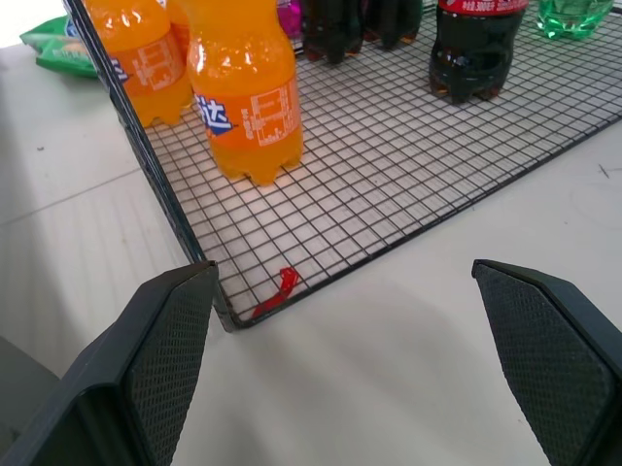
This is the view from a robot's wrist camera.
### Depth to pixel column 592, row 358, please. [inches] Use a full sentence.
Pixel column 592, row 358 sits 2.4 inches from the camera.

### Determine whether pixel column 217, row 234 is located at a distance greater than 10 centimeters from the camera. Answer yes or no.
Yes.

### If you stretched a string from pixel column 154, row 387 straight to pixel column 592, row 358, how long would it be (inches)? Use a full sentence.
As the crow flies, pixel column 154, row 387 to pixel column 592, row 358 is 2.9 inches.

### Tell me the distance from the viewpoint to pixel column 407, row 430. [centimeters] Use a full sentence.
Measured from the camera, pixel column 407, row 430 is 14.4 centimeters away.

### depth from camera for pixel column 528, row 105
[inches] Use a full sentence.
Along the camera's viewing axis, pixel column 528, row 105 is 11.4 inches out.

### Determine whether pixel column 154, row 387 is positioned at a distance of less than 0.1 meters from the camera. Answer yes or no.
Yes.

